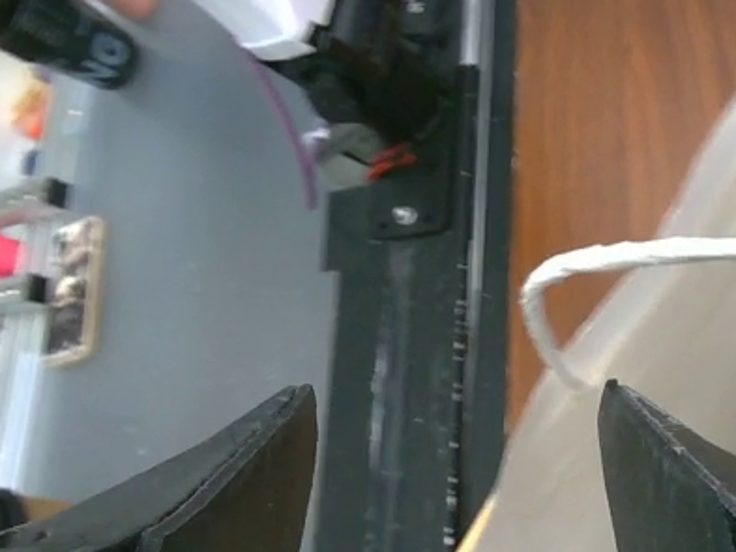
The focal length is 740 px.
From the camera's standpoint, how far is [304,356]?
57.5 centimetres

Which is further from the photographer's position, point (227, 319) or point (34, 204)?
point (34, 204)

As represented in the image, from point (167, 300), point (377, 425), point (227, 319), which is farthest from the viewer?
point (167, 300)

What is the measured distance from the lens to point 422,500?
1.575 feet

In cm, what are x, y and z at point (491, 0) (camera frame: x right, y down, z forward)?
(9.5, -20.9, 56.1)

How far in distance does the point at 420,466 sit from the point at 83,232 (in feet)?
1.559

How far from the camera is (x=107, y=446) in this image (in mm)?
697

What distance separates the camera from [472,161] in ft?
1.738

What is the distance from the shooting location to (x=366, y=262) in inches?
22.10

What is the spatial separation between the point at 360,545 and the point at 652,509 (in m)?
0.424

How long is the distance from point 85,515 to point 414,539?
42.0 centimetres

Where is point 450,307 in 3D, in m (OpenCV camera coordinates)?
(0.058, 0.022, 0.507)

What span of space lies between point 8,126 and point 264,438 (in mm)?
2455

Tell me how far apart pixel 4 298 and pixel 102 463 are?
0.818ft

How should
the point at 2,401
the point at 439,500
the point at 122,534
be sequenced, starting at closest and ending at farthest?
the point at 122,534 → the point at 439,500 → the point at 2,401

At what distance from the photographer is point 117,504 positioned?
9.0 cm

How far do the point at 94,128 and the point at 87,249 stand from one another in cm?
15.8

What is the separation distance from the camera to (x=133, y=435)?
0.677 meters

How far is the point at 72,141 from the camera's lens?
87.5 centimetres

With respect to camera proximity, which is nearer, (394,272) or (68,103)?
(394,272)

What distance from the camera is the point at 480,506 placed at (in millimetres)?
458

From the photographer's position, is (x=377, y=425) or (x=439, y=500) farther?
(x=377, y=425)

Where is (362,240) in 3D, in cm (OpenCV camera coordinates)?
(-0.3, -2.7, 57.0)
